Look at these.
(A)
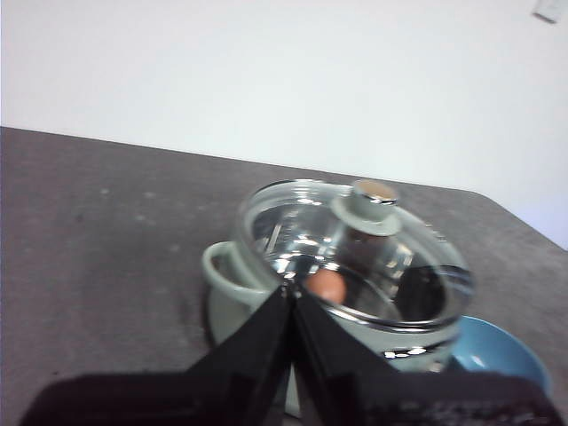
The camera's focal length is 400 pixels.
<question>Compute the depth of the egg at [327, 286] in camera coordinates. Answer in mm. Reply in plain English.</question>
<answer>I'd say 407 mm.</answer>
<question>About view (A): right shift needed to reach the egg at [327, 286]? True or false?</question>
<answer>True</answer>
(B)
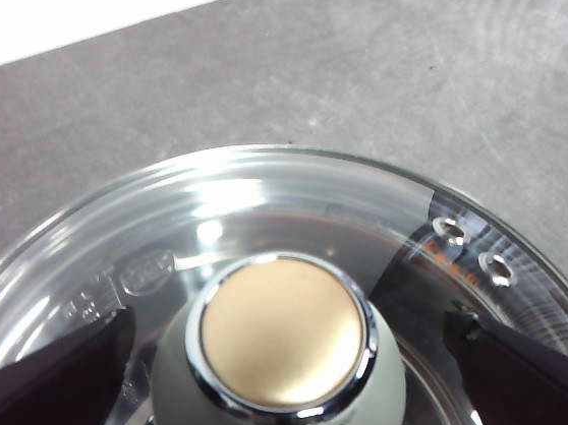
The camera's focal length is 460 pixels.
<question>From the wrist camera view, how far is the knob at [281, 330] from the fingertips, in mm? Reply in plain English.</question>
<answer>Distance is 22 mm.</answer>
